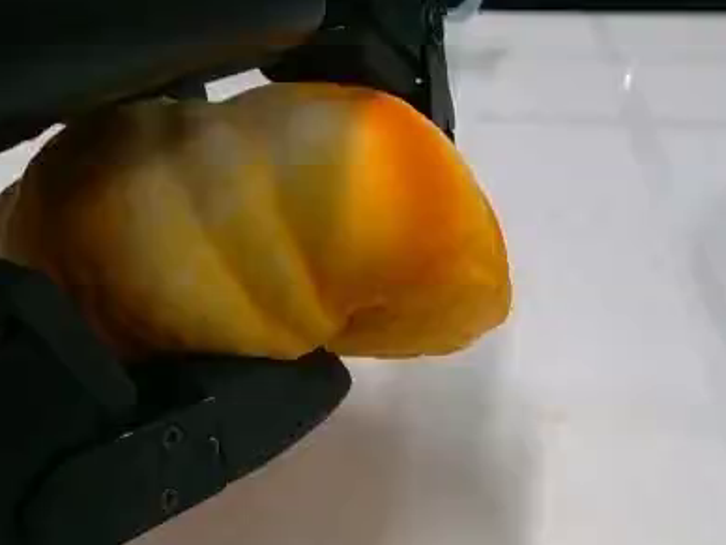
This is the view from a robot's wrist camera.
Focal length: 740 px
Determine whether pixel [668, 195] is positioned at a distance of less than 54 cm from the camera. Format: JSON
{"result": true}

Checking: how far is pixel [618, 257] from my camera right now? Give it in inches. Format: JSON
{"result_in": 10.0}

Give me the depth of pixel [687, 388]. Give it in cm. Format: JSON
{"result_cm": 20.1}

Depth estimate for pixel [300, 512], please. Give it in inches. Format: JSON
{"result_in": 6.7}

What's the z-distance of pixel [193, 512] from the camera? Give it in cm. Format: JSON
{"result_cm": 17.1}

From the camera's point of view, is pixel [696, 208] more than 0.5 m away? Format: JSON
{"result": false}

